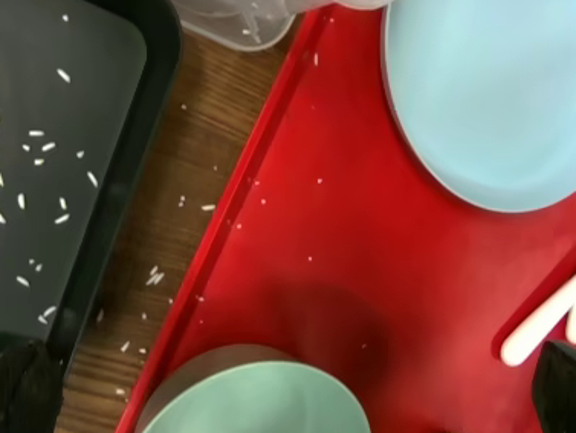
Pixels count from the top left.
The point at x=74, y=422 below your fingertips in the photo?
Yes.
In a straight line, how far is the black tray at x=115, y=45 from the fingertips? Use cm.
The gap is 17.3 centimeters.
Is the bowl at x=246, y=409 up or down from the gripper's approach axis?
Move the gripper down.
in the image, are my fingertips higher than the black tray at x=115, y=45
No.
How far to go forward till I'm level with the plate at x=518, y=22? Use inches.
Still 9.1 inches.
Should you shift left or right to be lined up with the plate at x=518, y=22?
It's right for the plate at x=518, y=22.
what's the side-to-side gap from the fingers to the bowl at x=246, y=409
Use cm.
2.6 centimeters to the left, roughly.
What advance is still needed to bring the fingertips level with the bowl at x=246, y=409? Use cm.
Approximately 11.1 centimeters.
